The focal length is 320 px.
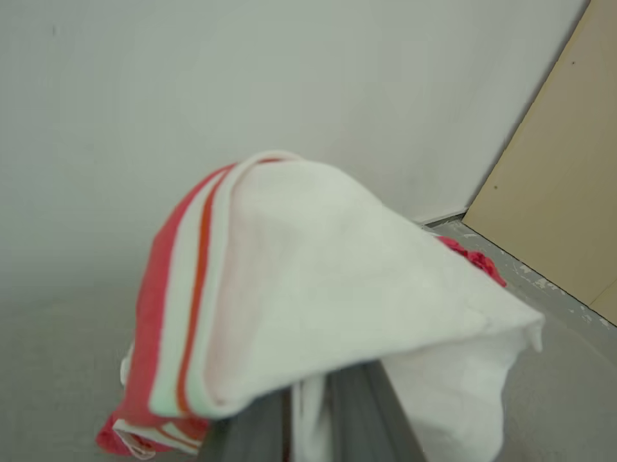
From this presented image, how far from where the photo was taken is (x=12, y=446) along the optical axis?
23.3cm

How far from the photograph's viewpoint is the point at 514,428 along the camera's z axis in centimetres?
34.5

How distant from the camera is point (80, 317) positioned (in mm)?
338

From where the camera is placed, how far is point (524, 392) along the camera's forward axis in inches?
15.34

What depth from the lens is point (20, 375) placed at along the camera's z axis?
28.4cm

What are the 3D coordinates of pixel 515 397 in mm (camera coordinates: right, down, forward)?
(246, 199, 380)

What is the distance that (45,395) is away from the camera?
0.27 metres

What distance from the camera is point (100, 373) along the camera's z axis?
29.7cm

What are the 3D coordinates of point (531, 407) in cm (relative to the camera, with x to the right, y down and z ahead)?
(26.3, 20.9, 37.4)

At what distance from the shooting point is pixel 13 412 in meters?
0.25

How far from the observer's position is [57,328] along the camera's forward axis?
1.100ft
